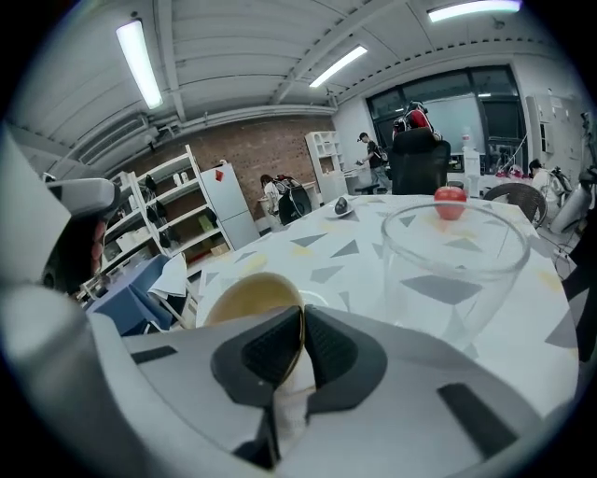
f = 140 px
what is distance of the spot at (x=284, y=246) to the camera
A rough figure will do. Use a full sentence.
The spot at (x=284, y=246) sits 38 centimeters from the camera.
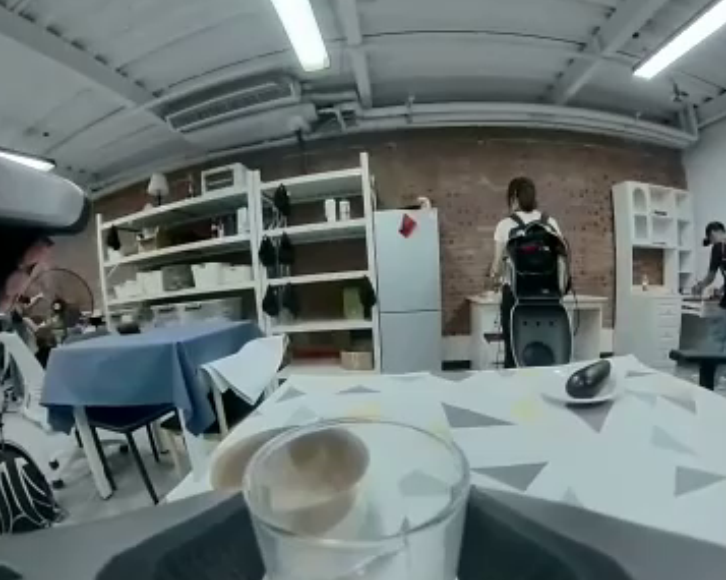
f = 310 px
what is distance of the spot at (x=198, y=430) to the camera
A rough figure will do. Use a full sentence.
The spot at (x=198, y=430) sits 93 centimeters from the camera.
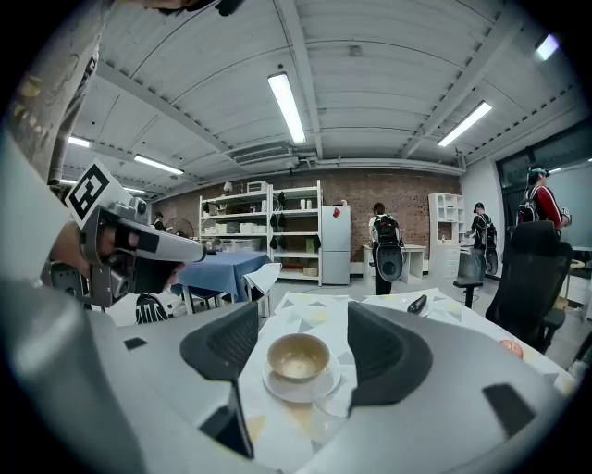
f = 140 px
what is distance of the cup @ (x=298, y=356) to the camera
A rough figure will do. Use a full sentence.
The cup @ (x=298, y=356) sits 23 centimeters from the camera.
